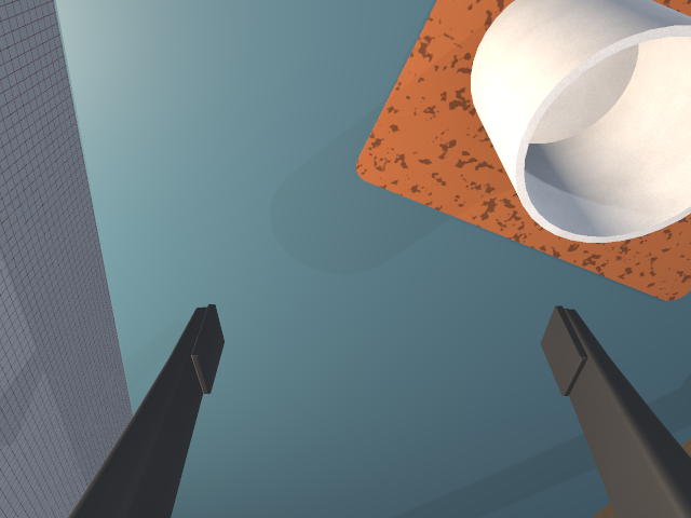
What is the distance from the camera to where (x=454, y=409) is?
410 mm

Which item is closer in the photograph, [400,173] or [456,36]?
[456,36]

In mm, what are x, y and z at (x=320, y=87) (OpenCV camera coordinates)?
(-13, -86, 235)

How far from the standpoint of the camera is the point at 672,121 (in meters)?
0.19

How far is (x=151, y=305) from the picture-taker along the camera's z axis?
13.27 inches

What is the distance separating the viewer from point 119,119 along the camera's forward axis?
0.813 feet

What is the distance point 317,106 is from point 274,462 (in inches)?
14.86

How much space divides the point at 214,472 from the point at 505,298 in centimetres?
36.3

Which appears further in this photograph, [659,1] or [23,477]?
[23,477]

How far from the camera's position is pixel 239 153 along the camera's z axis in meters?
0.26

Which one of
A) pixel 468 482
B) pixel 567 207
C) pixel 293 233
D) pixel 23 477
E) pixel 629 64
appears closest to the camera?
pixel 567 207

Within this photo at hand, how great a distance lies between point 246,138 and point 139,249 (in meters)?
0.11

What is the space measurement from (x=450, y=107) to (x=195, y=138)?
136mm

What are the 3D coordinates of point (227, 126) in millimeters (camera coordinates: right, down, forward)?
(-63, -71, 249)

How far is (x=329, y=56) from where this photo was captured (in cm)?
22.5

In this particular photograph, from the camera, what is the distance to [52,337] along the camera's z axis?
0.78 meters

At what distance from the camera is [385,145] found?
9.89 inches
